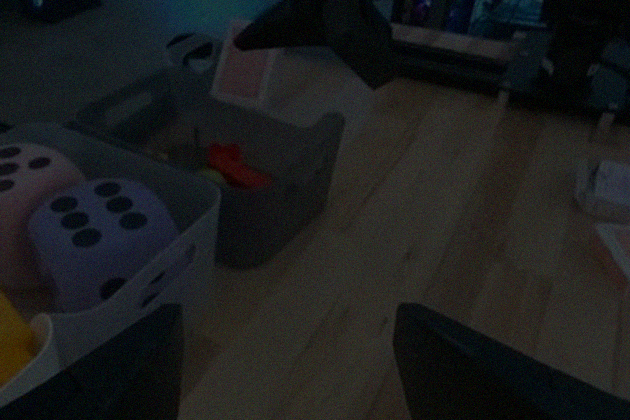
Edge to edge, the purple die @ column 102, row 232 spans 8.0 cm.
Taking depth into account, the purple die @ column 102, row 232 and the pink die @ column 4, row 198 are 8.2 cm apart.
